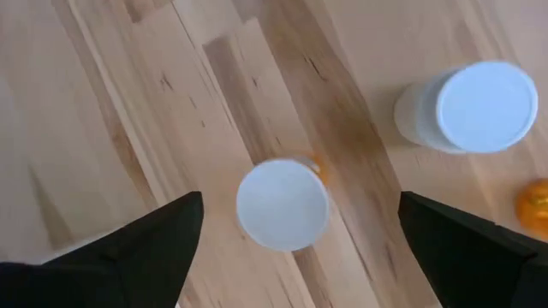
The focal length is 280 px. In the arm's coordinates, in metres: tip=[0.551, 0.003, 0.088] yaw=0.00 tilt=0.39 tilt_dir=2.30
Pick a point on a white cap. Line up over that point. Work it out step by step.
White cap: pixel (282, 204)
Going straight down, the gripper lands at: (312, 191)
Offset right in the picture ≈ -0.015 m
Offset up in the picture ≈ -0.007 m
Picture right, in the arm's axes = (cos(yaw), sin(yaw)) = (cos(0.00), sin(0.00)) = (1.000, 0.000)
Picture up, in the arm's axes = (-sin(yaw), cos(yaw)) = (0.000, 1.000)
Move = offset right × picture right + offset up × picture up = -0.015 × (1.000, 0.000) + (-0.007) × (0.000, 1.000) = (-0.015, -0.007) m
Target = tip + move = (0.551, 0.003) + (-0.015, -0.007) = (0.536, -0.004) m
Length of the move = √((-0.015)² + (-0.007)²) = 0.017 m
Lined up before moving (within 0.02 m)? 0.017 < 0.02, so yes
